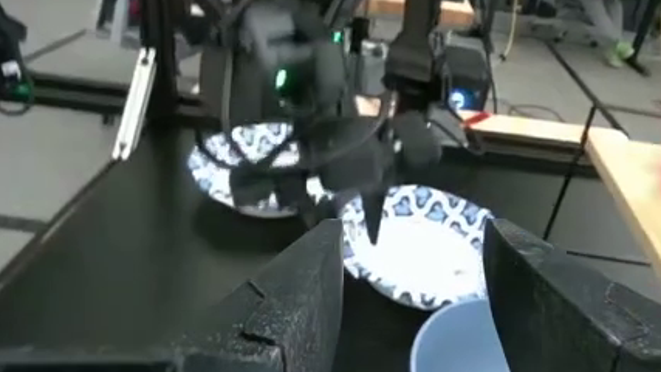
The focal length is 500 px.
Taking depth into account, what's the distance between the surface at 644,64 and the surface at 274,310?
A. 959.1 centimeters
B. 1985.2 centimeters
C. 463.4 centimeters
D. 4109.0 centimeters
C. 463.4 centimeters
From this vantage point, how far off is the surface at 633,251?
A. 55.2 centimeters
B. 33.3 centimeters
A. 55.2 centimeters
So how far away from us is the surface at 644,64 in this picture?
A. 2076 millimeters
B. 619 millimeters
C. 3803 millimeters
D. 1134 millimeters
C. 3803 millimeters
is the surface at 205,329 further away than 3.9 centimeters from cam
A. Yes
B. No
A. Yes
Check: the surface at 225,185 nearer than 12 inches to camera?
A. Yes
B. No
B. No
